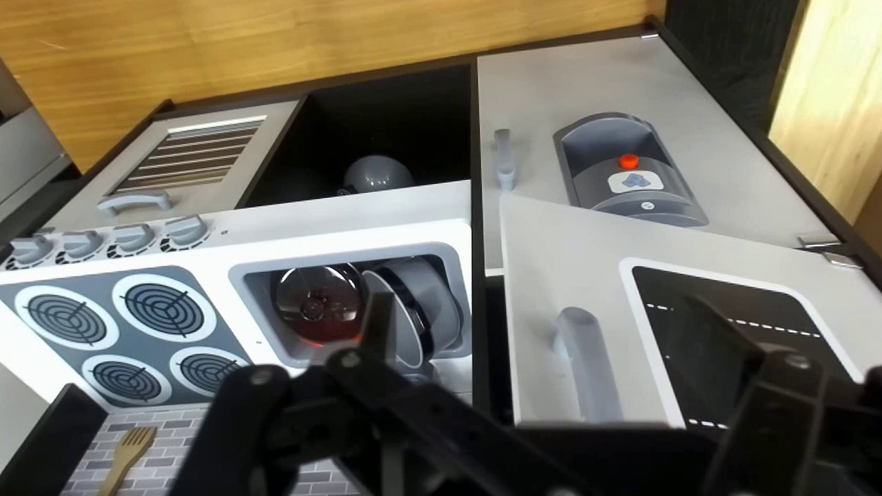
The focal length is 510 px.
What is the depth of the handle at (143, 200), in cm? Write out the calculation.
Physical size ≈ 9.8 cm
Edge pixels: (98, 207), (170, 197)
Apparent size = √((170 − 98)² + (207 − 197)²) = 73 px
Depth = focal length × physical size / apparent size = 510 × 9.8 / 73 = 68.5 cm
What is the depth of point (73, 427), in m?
0.71
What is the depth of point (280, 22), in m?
0.89
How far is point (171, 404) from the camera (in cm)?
73.5
